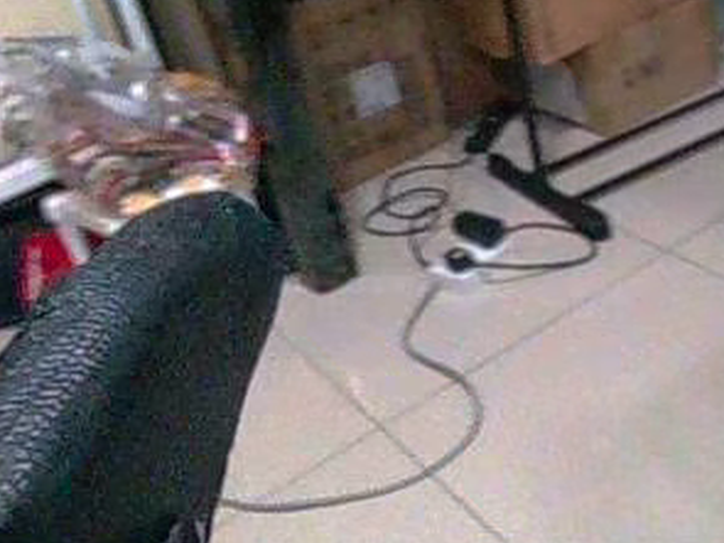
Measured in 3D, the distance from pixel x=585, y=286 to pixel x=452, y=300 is 22 cm.
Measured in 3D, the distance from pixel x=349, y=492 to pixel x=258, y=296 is 126 cm.
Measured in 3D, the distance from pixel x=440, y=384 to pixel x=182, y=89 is 60 cm.
